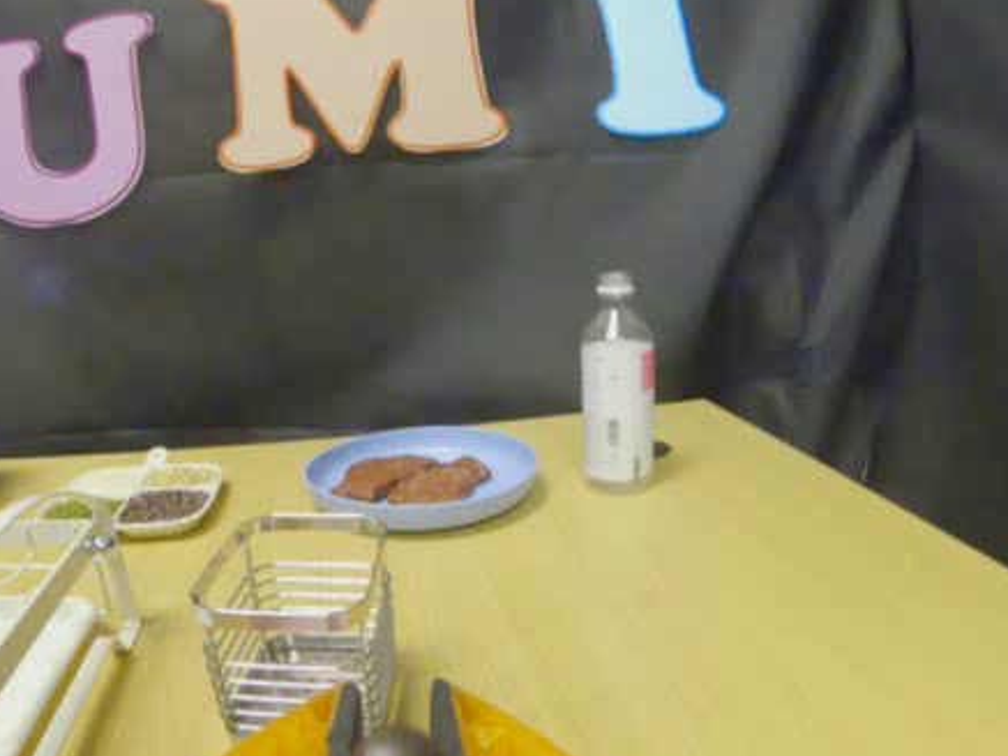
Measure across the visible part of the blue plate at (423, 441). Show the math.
Actual size ~ 20.8 cm
Edges: (305, 479), (533, 479)
Size in pixels = 533 - 305 = 228 px
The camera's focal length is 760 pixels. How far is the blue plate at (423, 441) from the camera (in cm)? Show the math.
Depth = focal length * actual size / size in pixels = 760 * 20.8 / 228 = 69.3 cm
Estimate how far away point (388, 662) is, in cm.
38.4
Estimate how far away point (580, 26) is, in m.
0.84
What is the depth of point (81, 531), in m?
0.42
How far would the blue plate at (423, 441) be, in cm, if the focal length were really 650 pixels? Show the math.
Depth = focal length * actual size / size in pixels = 650 * 20.8 / 228 = 59.3 cm
